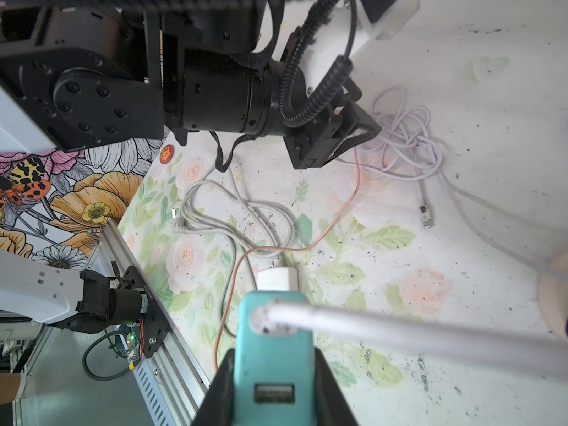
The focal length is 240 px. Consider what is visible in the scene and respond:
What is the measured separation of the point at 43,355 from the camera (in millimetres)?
617

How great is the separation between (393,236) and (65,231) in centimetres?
75.8

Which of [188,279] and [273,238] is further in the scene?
[188,279]

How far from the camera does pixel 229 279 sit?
0.39 m

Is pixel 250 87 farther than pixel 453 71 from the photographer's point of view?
No

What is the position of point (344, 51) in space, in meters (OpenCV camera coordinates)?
(0.043, -0.109, 0.180)

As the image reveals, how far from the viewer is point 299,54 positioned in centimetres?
18.7

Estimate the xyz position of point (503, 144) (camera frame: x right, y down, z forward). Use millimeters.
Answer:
(233, -68, 270)

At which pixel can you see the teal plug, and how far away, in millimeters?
(273, 332), 76 millimeters

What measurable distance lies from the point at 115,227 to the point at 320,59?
26.46 inches

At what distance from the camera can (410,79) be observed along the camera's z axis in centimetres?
34.4

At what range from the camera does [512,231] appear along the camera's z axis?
243 mm

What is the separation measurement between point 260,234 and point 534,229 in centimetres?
31.6

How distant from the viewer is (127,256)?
0.56 meters

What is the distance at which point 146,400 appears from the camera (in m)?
0.40

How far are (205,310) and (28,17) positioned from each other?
1.208 feet

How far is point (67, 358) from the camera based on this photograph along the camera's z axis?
1.822 feet

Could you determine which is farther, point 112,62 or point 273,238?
point 273,238
